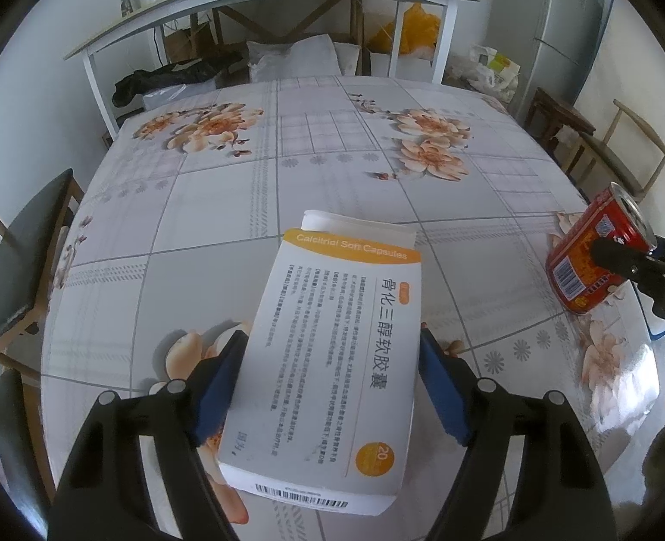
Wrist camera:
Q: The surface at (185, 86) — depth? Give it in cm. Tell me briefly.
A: The distance between the lens and the surface at (185, 86) is 63.5 cm.
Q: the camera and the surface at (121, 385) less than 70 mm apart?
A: nope
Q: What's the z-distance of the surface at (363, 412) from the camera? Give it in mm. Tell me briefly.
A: Seen from the camera, the surface at (363, 412) lies at a depth of 85 mm.
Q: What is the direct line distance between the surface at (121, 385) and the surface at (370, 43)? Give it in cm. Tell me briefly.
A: The estimated distance from the surface at (370, 43) to the surface at (121, 385) is 191.1 cm.
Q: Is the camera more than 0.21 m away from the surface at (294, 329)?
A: nope
